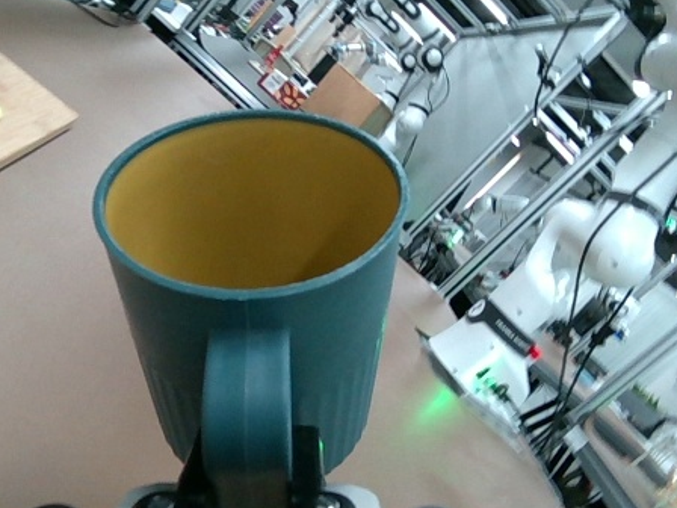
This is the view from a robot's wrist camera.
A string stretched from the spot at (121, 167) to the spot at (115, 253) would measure 3.3 centimetres.
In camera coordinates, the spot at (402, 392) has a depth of 82.2 centimetres.
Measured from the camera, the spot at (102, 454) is 32.2 centimetres away.
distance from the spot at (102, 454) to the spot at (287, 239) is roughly 20.9 centimetres
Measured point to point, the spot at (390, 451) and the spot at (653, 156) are 69.2 centimetres apart.
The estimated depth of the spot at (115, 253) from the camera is 12.2 centimetres.
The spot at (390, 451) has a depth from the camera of 63.3 centimetres.
